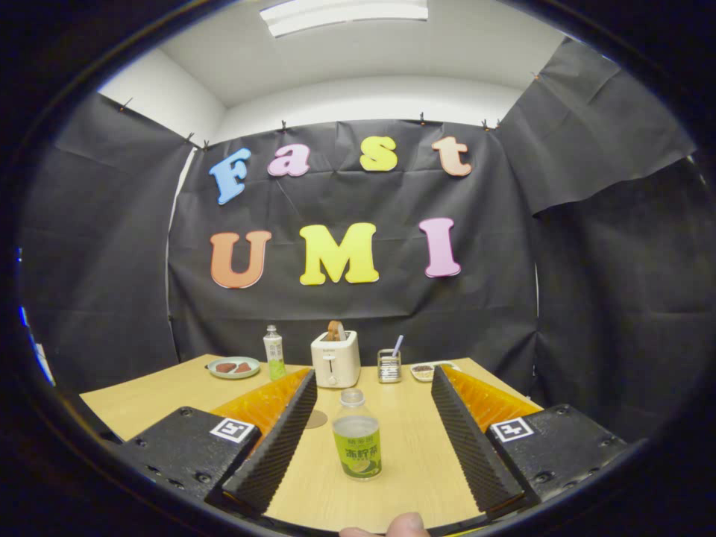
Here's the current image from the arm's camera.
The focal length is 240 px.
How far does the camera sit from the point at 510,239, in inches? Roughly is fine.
It's roughly 35 inches from the lens.

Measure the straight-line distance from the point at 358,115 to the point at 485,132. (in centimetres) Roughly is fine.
Looks like 73 centimetres.

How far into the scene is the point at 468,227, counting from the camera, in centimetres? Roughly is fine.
I'd estimate 94 centimetres.

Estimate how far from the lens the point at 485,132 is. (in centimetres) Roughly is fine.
Roughly 98 centimetres from the viewpoint.

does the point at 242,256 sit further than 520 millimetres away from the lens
Yes.

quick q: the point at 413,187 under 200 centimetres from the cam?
Yes.

